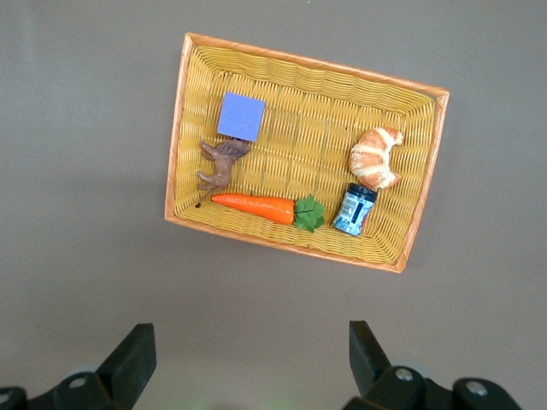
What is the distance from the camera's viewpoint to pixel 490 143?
54.1 centimetres

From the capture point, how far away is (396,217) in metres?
0.544

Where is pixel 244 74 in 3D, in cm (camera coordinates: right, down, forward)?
(-5.0, -20.9, 52.3)

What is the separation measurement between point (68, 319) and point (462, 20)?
33.77 inches

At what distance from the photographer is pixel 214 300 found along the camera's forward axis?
23.82 inches

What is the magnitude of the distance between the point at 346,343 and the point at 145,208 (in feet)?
1.444

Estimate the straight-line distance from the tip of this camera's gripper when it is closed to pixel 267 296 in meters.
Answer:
0.449

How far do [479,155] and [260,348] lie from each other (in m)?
0.515

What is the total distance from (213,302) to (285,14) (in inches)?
19.89

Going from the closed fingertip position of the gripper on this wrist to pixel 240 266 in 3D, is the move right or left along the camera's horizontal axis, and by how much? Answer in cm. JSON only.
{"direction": "left", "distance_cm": 5.1}

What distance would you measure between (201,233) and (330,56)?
1.203 ft

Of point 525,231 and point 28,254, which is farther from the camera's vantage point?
point 28,254

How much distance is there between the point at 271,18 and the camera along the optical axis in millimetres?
521

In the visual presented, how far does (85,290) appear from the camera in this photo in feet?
2.008

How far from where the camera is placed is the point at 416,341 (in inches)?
23.83

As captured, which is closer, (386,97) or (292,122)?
(386,97)

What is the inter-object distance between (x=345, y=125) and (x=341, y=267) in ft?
0.804

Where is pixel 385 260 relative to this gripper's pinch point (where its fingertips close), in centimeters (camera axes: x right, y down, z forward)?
(18.9, 2.9, 37.0)

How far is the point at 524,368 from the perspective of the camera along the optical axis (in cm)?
60.6

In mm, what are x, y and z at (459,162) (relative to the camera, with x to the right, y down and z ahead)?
(307, -73, 548)

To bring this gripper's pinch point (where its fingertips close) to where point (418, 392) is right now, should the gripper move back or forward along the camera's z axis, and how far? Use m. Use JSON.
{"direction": "back", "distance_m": 0.068}

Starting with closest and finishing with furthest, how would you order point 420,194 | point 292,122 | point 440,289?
point 420,194, point 292,122, point 440,289

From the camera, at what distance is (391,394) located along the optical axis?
0.308 feet

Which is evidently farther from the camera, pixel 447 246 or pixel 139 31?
pixel 447 246

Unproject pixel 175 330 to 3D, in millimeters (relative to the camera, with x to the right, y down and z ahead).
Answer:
(-187, 233, 618)

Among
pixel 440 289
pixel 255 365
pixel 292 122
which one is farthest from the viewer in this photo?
pixel 255 365

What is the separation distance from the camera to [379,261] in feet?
1.748
